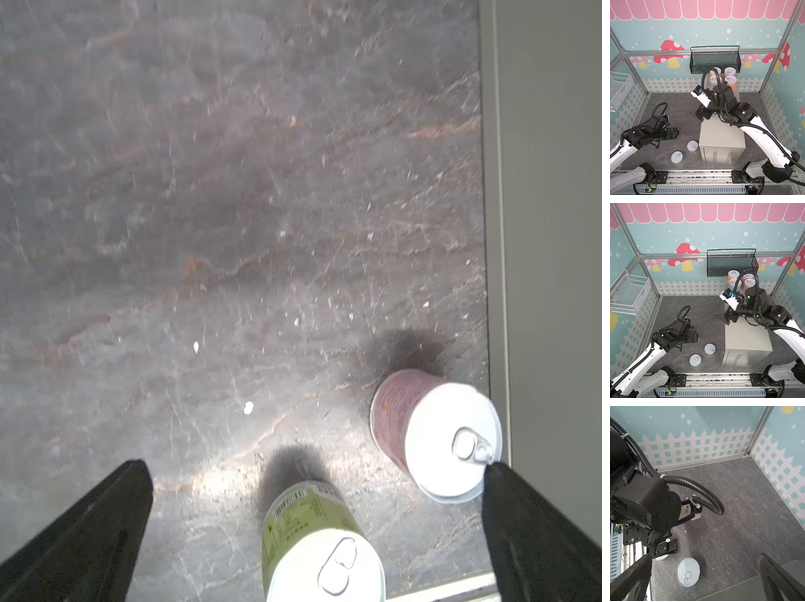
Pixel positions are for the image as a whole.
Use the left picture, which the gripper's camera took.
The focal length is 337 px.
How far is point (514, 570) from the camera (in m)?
0.079
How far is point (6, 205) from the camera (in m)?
0.301
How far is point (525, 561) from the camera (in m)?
0.076
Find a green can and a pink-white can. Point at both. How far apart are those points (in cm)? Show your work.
Green can: pixel (313, 542), depth ≈ 22.1 cm
Pink-white can: pixel (438, 438), depth ≈ 22.6 cm
Offset across the image ≈ 10.5 cm
Depth offset = 22.6 - 22.1 = 0.5 cm
Distance = sqrt(offset across the image^2 + depth offset^2) = sqrt(10.5^2 + 0.5^2) = 10.5 cm
